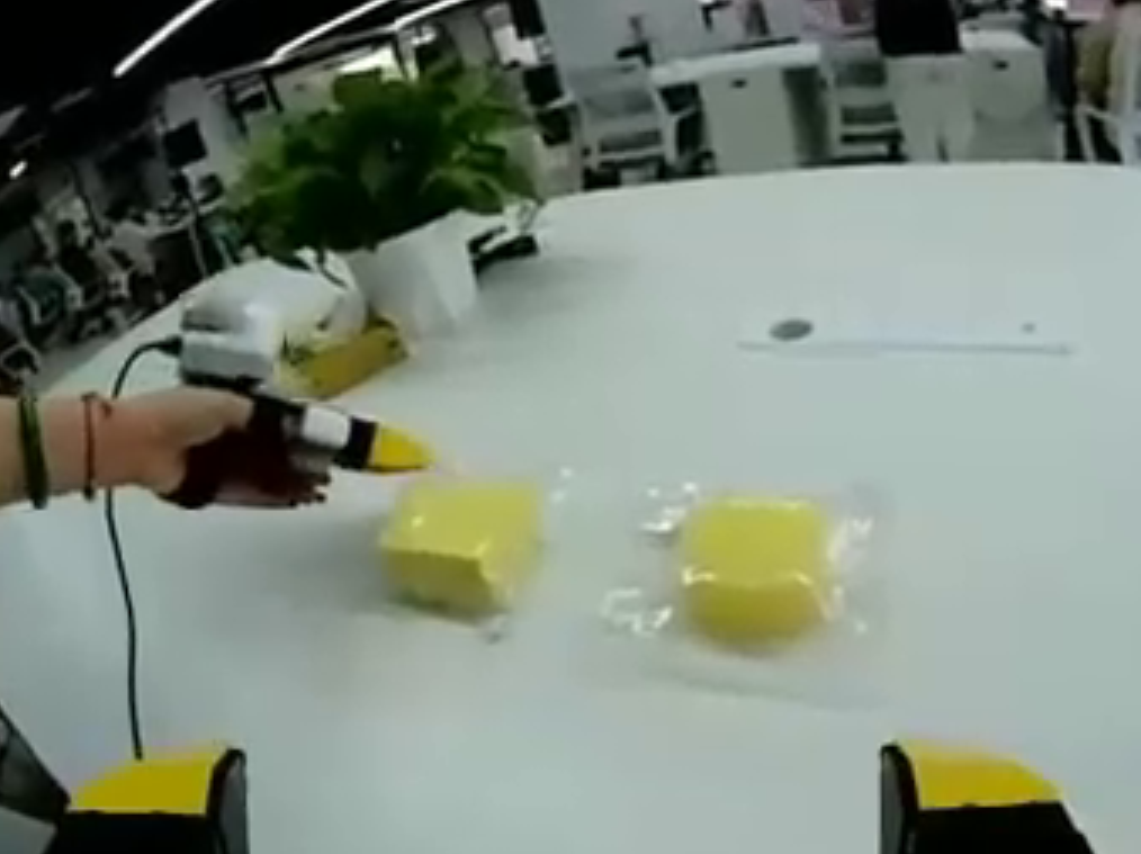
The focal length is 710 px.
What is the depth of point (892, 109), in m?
2.550
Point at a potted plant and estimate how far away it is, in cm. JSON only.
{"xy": [373, 177], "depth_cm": 65.6}
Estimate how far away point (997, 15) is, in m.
2.539
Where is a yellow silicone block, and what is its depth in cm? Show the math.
Location: (754, 582)
Edges: (683, 570), (832, 570)
Apparent span = 832 - 683 = 149 px
Real span: about 7.5 cm
Distance = focal length * real span / apparent span = 710 * 7.5 / 149 = 35.7 cm
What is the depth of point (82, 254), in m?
4.682
